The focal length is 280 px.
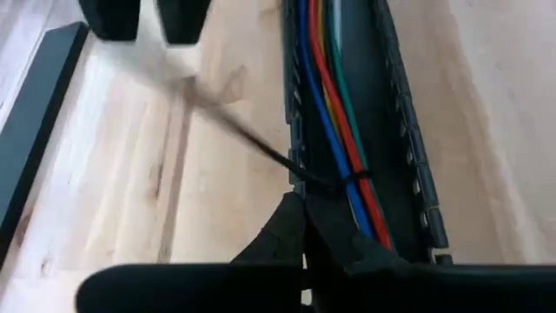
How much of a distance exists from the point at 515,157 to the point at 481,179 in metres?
0.019

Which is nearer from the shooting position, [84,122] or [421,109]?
[421,109]

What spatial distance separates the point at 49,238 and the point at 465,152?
0.280 meters

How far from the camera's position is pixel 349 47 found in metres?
0.158

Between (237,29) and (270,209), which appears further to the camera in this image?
(237,29)

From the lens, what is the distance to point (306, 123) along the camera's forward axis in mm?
148

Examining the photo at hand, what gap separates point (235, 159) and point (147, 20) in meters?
0.200

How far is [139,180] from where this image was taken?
0.659ft

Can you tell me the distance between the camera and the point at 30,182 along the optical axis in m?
0.237

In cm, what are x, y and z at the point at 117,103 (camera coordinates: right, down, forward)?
(-14.1, -4.8, 24.2)

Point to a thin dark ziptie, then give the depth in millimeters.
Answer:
[348,177], 127 millimeters

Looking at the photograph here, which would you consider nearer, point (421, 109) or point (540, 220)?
point (540, 220)

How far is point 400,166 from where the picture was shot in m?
0.132

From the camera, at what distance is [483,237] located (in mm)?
124

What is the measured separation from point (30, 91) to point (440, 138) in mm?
377

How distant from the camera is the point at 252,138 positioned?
18.2cm

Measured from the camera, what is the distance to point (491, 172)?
0.132 meters

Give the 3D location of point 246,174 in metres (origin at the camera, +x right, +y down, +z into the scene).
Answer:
(-0.021, 0.010, 0.174)

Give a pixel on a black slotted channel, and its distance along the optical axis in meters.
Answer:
(404, 130), 0.135 meters

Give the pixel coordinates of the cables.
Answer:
(334, 122)
